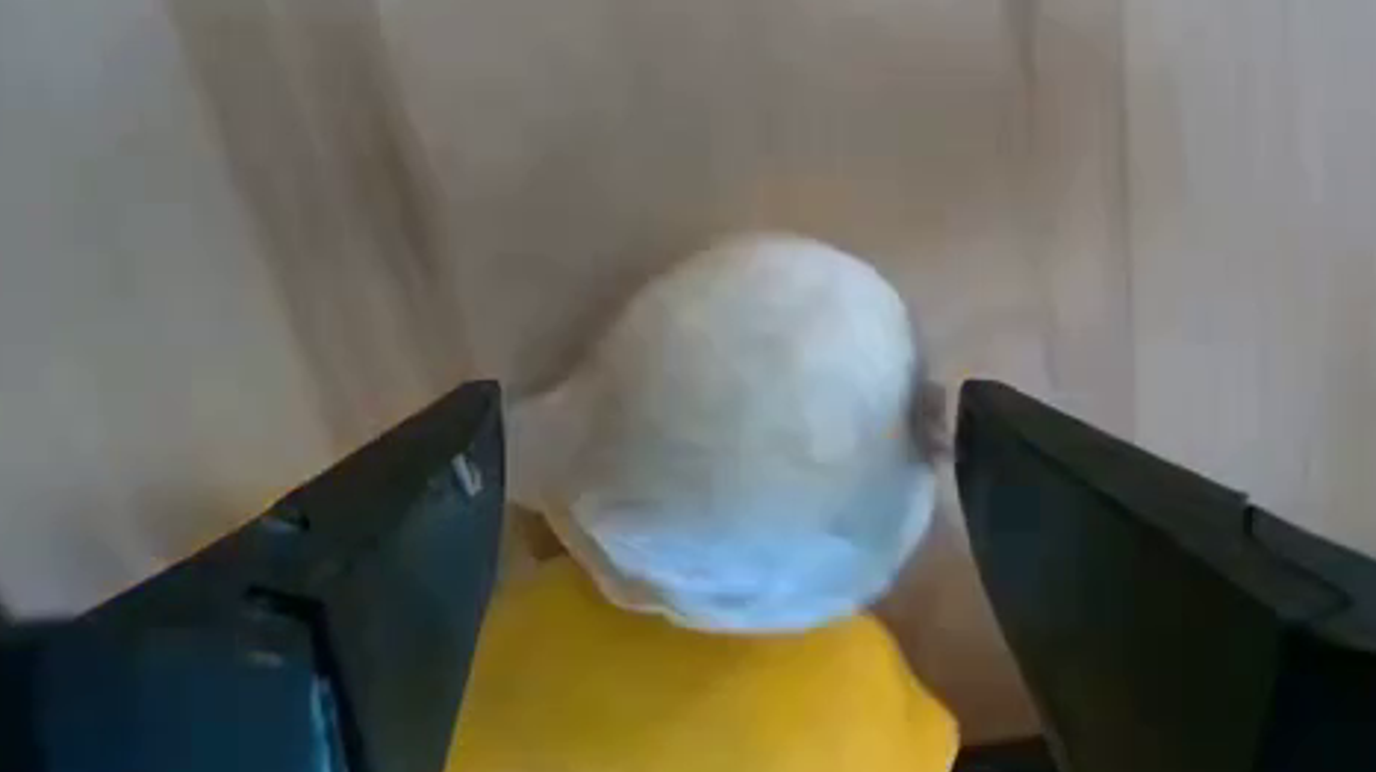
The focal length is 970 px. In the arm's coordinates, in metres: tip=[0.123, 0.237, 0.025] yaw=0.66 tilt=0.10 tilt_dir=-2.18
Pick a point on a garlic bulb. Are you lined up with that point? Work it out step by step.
Garlic bulb: pixel (758, 431)
Where the gripper would land: (757, 429)
Error right in the image ~ -0.001 m
Error up in the image ~ 0.004 m
Image right, in the arm's axes = (cos(yaw), sin(yaw)) = (cos(0.66), sin(0.66)) = (0.790, 0.613)
Image up, in the arm's axes = (-sin(yaw), cos(yaw)) = (-0.613, 0.790)
Move = error right * image right + error up * image up = -0.001 * (0.790, 0.613) + 0.004 * (-0.613, 0.790) = (-0.003, 0.003) m
Target = tip + move = (0.123, 0.237) + (-0.003, 0.003) = (0.120, 0.240) m
Length of the move = sqrt((-0.003)**2 + 0.003**2) = 0.004 m
Lined up (within 0.02 m)? 0.004 < 0.02, so yes
